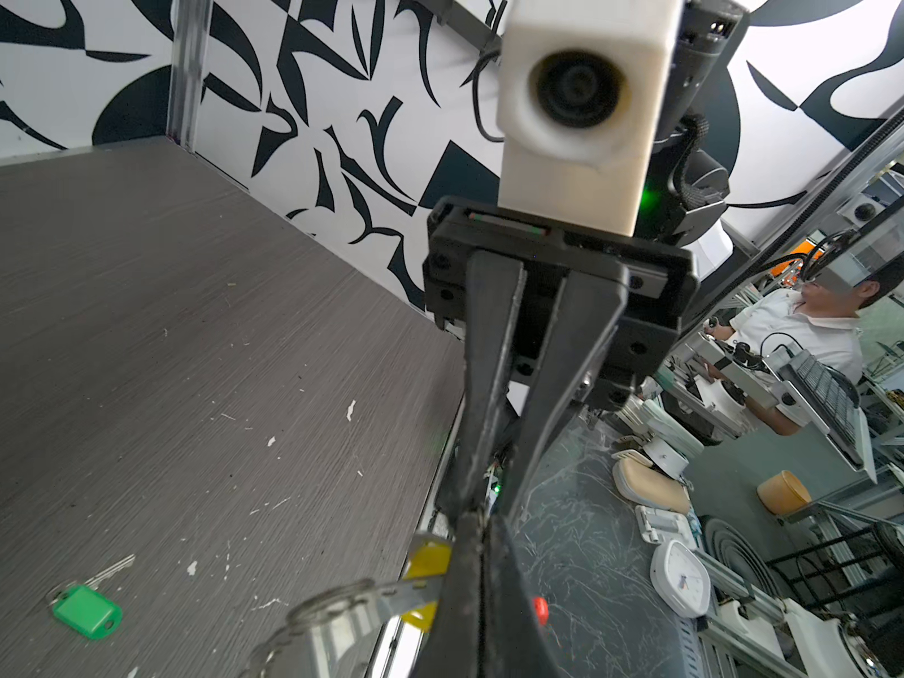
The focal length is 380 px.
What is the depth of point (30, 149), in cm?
55.8
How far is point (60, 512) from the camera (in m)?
0.332
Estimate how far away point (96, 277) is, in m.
0.480
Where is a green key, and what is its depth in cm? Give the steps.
Pixel: (84, 608)
Edges: (60, 594), (115, 629)
Apparent size = √((115 − 60)² + (629 − 594)²) = 65 px
Actual size ≈ 5.0 cm
Depth = focal length × actual size ÷ apparent size = 380 × 5.0 ÷ 65 = 29.2 cm
